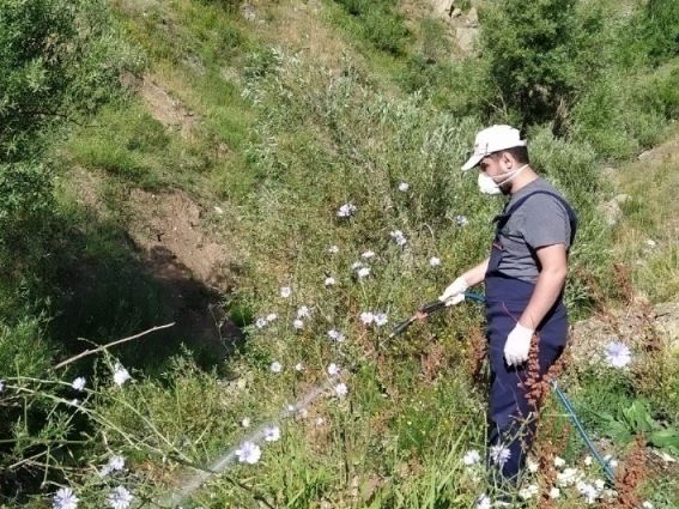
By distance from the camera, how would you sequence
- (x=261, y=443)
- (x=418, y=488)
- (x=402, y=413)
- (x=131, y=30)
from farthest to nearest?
1. (x=131, y=30)
2. (x=402, y=413)
3. (x=261, y=443)
4. (x=418, y=488)

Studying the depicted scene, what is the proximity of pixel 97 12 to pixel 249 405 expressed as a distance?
11.5 feet

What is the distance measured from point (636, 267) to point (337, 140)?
432cm

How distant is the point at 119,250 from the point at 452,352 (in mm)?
6352

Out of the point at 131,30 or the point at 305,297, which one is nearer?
the point at 305,297

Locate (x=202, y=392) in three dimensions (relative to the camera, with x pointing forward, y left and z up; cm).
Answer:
(456, 100, -101)

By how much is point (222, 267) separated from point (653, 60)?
43432 mm

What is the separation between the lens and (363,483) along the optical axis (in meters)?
2.27

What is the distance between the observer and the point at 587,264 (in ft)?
26.2

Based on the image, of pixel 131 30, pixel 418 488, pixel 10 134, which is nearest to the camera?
pixel 418 488

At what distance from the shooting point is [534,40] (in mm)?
18588

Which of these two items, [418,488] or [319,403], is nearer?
[418,488]

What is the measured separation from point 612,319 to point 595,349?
1.58 ft

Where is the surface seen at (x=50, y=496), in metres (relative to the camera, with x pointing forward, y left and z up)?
(2.82, 1.34, -1.12)

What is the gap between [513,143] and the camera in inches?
131

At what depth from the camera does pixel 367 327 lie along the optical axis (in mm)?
4016

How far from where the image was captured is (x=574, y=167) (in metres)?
13.8

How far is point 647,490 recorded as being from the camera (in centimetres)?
339

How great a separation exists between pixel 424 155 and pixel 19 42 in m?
4.47

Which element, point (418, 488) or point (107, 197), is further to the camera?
point (107, 197)

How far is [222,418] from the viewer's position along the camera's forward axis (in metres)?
4.06

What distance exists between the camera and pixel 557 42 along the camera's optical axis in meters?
18.6

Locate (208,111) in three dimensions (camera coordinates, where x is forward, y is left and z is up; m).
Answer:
(13.83, 2.84, 3.08)
